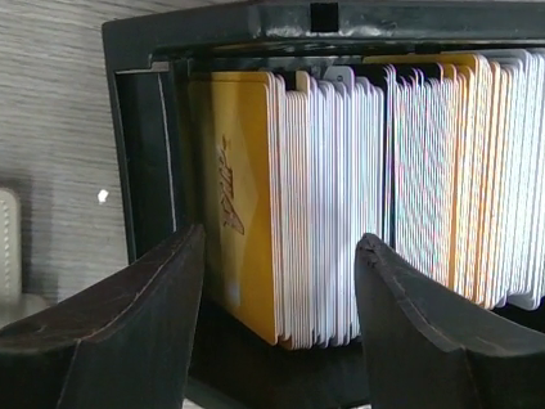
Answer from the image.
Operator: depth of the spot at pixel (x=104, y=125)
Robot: about 187 mm
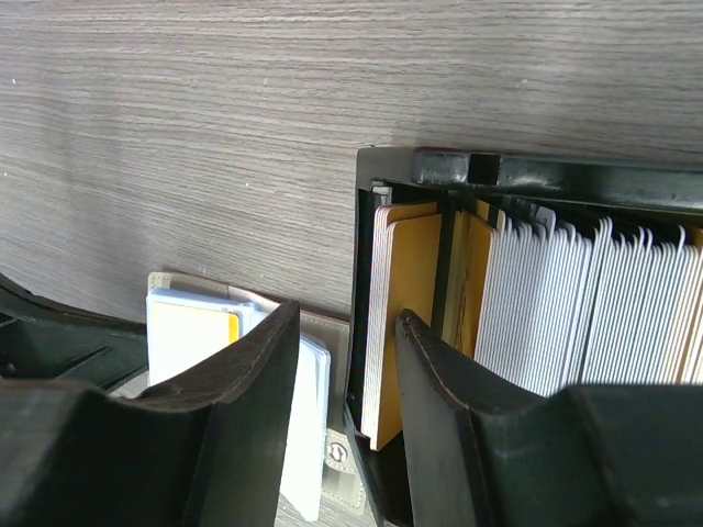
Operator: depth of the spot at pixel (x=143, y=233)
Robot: about 272 mm
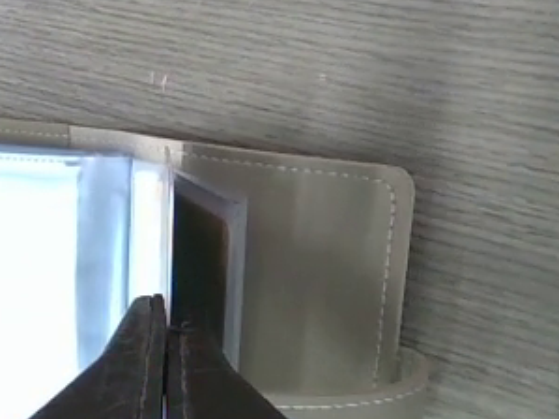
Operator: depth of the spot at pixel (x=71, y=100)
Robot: about 203 mm
